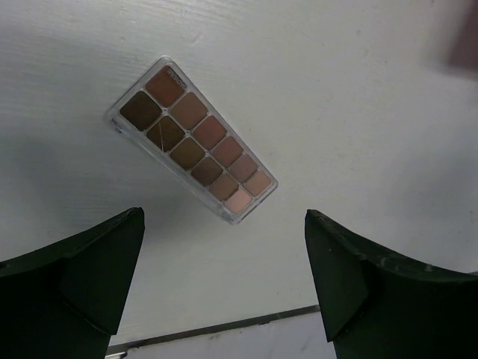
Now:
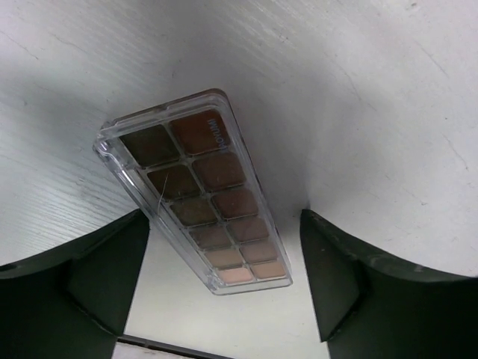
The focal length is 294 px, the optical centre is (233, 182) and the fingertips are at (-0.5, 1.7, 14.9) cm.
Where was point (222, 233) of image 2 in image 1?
[213, 163]
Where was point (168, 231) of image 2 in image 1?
[179, 177]
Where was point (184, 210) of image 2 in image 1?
[180, 155]
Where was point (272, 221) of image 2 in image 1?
[239, 137]
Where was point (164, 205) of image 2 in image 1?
[166, 156]
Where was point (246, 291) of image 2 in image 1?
[251, 210]
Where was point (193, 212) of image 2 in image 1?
[187, 153]
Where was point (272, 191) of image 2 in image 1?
[227, 112]
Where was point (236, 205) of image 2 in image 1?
[211, 133]
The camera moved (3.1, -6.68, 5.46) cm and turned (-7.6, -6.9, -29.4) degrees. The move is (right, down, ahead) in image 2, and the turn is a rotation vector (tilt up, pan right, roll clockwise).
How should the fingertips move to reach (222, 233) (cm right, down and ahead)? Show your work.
Same point in image 1: (213, 163)
Lens distortion: small
Corrected for the turn = (213, 163) rotated by (7.6, 6.9, 29.4) degrees = (269, 126)
Disparity in y = 126 - 233 = -107 px
Pixels from centre = 126 - 182 = -56 px
Depth = (focal length * move down - pixels from centre * move ahead) / disparity = (294 * (-6.68) - (-56) * 5.46) / (-107) = (-1963.92 - (-305.76)) / (-107) = -1658.16 / (-107) = 15.5 cm
Right of the camera = (x - centre x) * depth / focal length = (222 - 233) * 15.5 / 294 = -0.6 cm
Down from the camera = (y - centre y) * depth / focal length = (233 - 182) * 15.5 / 294 = 2.7 cm
From the fingertips = (right, down, depth) - fingertips = (-0.6, 2.7, 15.5) - (-0.5, 1.7, 14.9) = (-0.1, 1.0, 0.6) cm
Between the fingers? yes
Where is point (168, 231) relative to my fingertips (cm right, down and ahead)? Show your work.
Same point in image 1: (179, 177)
Lens distortion: small
Corrected for the turn = (179, 177) rotated by (7.6, 6.9, 29.4) degrees = (232, 122)
Disparity in y = 122 - 231 = -109 px
Pixels from centre = 122 - 182 = -60 px
Depth = (focal length * move down - pixels from centre * move ahead) / disparity = (294 * (-6.68) - (-60) * 5.46) / (-109) = (-1963.92 - (-327.6)) / (-109) = -1636.32 / (-109) = 15.0 cm
Right of the camera = (x - centre x) * depth / focal length = (168 - 233) * 15.0 / 294 = -3.3 cm
Down from the camera = (y - centre y) * depth / focal length = (231 - 182) * 15.0 / 294 = 2.5 cm
From the fingertips = (right, down, depth) - fingertips = (-3.3, 2.5, 15.0) - (-0.5, 1.7, 14.9) = (-2.8, 0.8, 0.1) cm
Between the fingers? maybe
